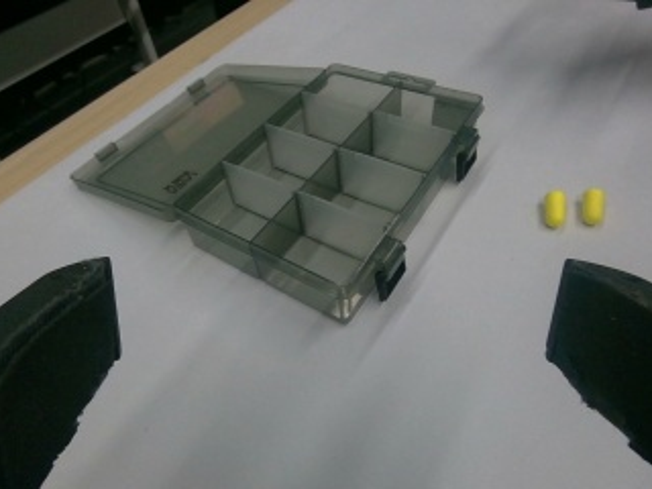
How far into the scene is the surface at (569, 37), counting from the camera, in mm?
454
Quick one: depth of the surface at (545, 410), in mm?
228
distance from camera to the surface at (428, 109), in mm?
356
